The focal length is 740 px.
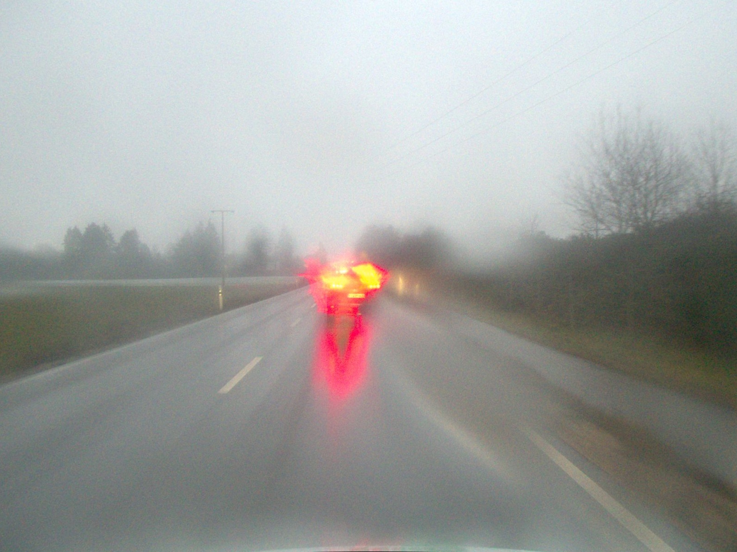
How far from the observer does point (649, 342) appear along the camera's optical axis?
1785 cm

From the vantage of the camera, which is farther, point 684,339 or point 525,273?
point 525,273

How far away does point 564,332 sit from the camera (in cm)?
2170

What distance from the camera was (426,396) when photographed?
9.13 meters

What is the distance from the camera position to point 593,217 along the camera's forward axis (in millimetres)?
27202

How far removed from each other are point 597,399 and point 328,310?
1296 centimetres

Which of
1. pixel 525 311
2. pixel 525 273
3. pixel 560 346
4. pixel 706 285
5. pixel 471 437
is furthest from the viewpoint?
pixel 525 273

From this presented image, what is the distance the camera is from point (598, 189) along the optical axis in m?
28.3

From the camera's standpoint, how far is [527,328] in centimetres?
2391

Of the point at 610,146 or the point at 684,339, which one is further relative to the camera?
the point at 610,146

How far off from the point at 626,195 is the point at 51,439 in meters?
23.3

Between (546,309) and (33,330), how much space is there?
81.7 feet

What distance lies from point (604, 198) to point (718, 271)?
40.1 feet

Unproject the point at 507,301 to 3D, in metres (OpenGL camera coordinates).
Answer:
(6.42, -1.12, -34.44)

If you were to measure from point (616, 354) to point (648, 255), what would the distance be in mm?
7180

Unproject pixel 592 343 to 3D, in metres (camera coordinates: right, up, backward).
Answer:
(5.64, -1.62, -18.74)

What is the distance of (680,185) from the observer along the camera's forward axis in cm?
3109

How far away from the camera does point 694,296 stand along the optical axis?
608 inches

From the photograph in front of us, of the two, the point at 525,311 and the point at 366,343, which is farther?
the point at 525,311

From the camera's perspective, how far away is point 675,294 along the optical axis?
57.6 ft

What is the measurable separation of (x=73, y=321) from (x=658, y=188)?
33.2m

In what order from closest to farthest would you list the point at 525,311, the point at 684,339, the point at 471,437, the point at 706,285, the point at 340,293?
the point at 471,437
the point at 706,285
the point at 684,339
the point at 340,293
the point at 525,311

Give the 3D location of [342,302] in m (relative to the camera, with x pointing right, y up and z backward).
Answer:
(-0.76, -0.72, -21.39)
